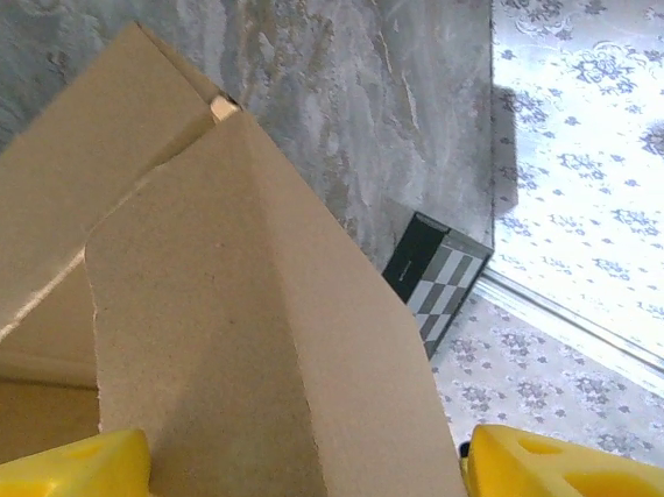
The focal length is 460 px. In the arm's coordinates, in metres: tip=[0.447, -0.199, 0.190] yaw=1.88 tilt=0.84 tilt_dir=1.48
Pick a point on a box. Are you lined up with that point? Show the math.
Box: pixel (140, 264)
Spot straight below the gripper: (1, 170)
Gap right in the picture ≈ -0.001 m
Gap up in the picture ≈ 0.020 m, ignoring height (the point only appears below the landing spot because of the viewpoint)
Picture right, in the arm's axes = (cos(yaw), sin(yaw)) = (cos(1.88), sin(1.88)) = (-0.304, 0.953)
Picture up, in the arm's axes = (-sin(yaw), cos(yaw)) = (-0.953, -0.304)
Move = gap right · picture right + gap up · picture up = -0.001 · (-0.304, 0.953) + 0.020 · (-0.953, -0.304) = (-0.019, -0.007) m
New position = tip + move = (0.447, -0.199) + (-0.019, -0.007) = (0.428, -0.206) m
Length of the move = √((-0.019)² + (-0.007)²) = 0.02025 m
Lined up (within 0.02 m)? 0.02025 ≥ 0.02, so no
